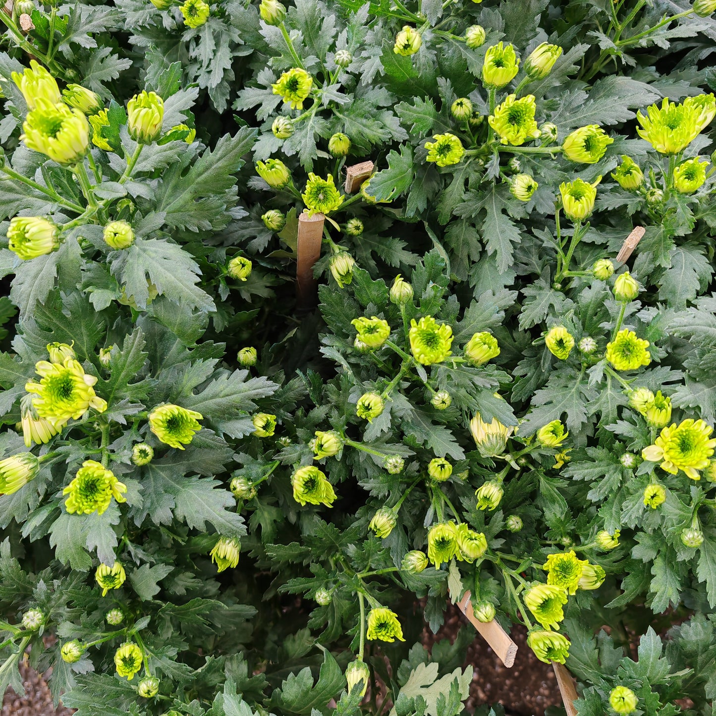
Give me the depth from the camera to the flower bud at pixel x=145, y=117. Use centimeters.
70.7 cm
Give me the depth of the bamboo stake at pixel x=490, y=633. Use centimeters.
82.9 cm
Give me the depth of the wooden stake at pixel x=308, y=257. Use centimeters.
90.5 cm
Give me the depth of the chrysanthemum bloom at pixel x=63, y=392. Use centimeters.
69.9 cm
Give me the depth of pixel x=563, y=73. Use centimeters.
91.9 cm
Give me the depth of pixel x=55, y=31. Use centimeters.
91.8 cm
